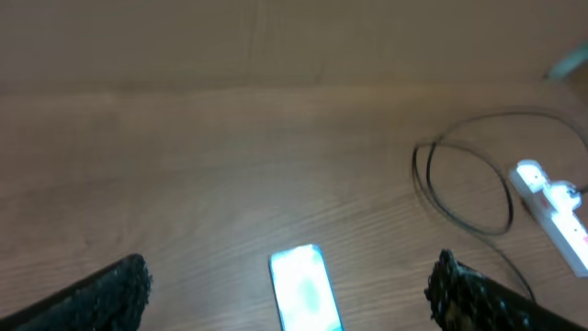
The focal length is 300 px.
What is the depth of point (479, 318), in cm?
7.6
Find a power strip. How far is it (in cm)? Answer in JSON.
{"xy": [552, 199], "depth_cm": 51.5}
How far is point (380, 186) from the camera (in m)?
0.514
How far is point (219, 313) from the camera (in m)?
0.365
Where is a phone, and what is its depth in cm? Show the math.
Pixel: (305, 298)
Edges: (277, 300), (330, 285)
Apparent span = √((330 - 277)² + (300 - 285)²) = 55 px
Actual span ≈ 7.4 cm
Depth = focal length · actual span / apparent span = 300 · 7.4 / 55 = 40.4 cm
